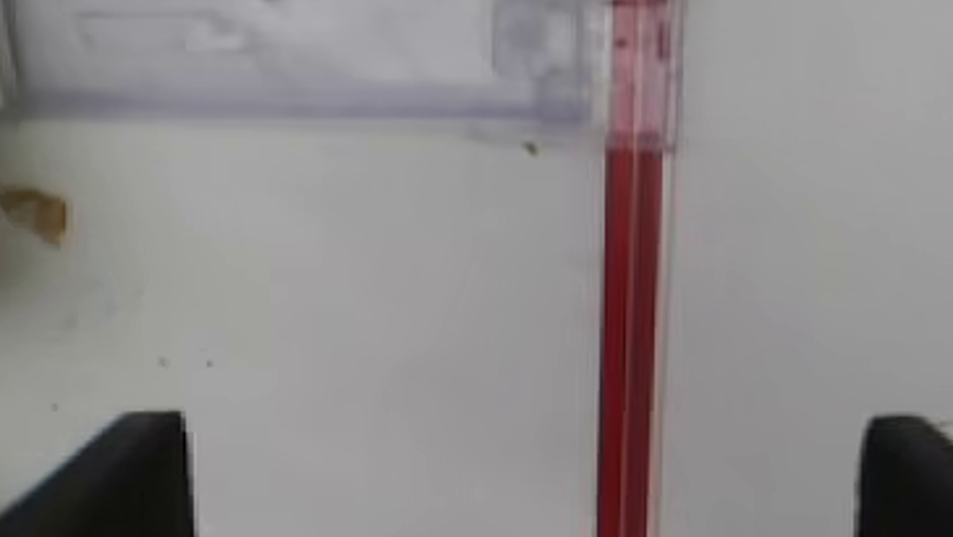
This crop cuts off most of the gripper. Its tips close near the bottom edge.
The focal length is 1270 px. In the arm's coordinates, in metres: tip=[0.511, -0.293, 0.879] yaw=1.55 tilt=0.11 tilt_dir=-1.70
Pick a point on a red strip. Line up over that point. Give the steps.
Red strip: pixel (645, 176)
Going straight down, the gripper lands at: (594, 119)
Offset right in the picture ≈ 0.010 m
Offset up in the picture ≈ -0.011 m
Picture right, in the arm's axes = (cos(yaw), sin(yaw)) = (cos(1.55), sin(1.55)) = (0.021, 1.000)
Picture up, in the arm's axes = (-sin(yaw), cos(yaw)) = (-1.000, 0.021)
Move = offset right · picture right + offset up · picture up = 0.010 · (0.021, 1.000) + (-0.011) · (-1.000, 0.021) = (0.011, 0.010) m
New position = tip + move = (0.511, -0.293) + (0.011, 0.010) = (0.522, -0.283) m
Length of the move = √(0.011² + 0.010²) = 0.015 m
Lined up before moving (within 0.02 m)? 0.015 < 0.02, so yes
